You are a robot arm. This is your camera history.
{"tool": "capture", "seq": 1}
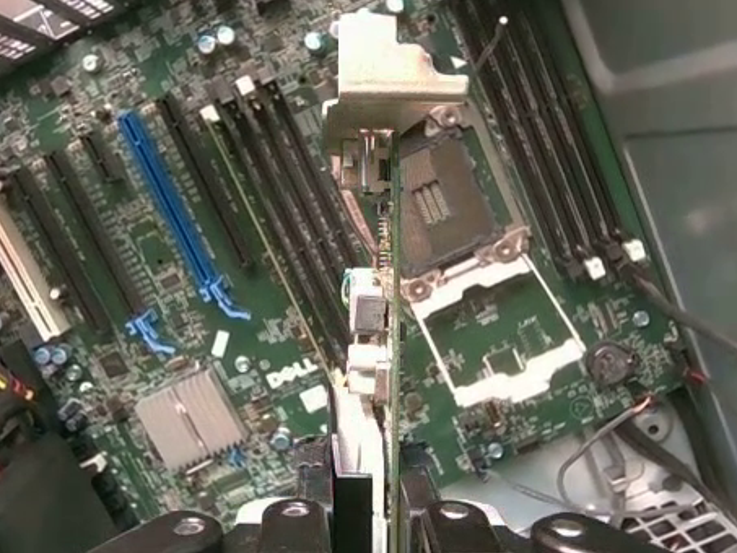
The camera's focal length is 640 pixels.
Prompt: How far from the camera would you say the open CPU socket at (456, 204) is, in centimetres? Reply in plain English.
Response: Somewhere near 31.9 centimetres.

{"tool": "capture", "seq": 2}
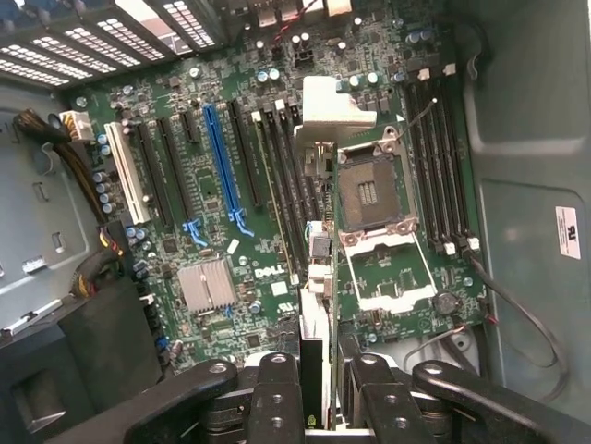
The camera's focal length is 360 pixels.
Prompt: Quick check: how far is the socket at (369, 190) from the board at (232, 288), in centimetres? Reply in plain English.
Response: 14.9 centimetres

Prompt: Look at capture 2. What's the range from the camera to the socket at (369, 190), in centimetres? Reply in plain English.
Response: Maybe 31.4 centimetres.

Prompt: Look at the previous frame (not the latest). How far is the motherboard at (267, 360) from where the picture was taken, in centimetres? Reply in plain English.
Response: I'd estimate 32.8 centimetres.

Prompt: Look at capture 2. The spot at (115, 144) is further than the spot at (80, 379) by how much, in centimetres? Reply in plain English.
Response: 7.4 centimetres.

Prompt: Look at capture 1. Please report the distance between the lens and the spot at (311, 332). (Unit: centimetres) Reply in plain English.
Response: Approximately 30.6 centimetres.

